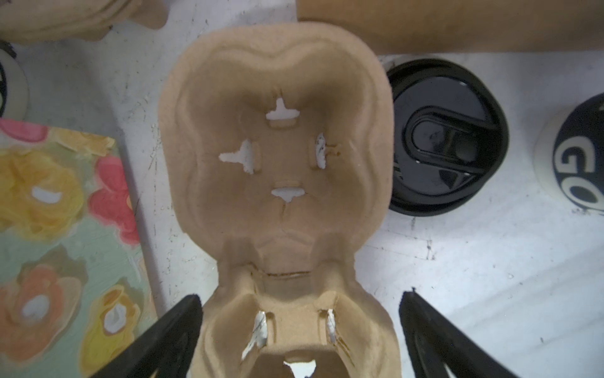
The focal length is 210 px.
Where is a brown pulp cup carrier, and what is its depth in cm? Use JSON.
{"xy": [277, 82], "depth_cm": 10.7}
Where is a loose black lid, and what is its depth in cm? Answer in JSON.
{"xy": [447, 137], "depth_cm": 12.0}
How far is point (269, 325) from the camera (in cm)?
14.8
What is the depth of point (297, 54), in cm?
9.6
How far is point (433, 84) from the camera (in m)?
0.117
